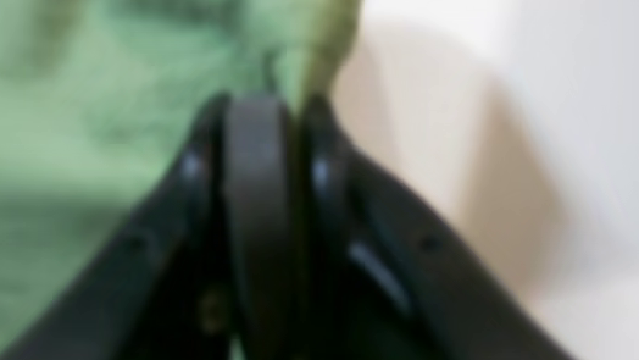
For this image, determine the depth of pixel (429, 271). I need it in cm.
About 7.8 centimetres.

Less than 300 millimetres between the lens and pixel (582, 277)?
Yes.

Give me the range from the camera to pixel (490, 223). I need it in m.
About 0.177 metres.

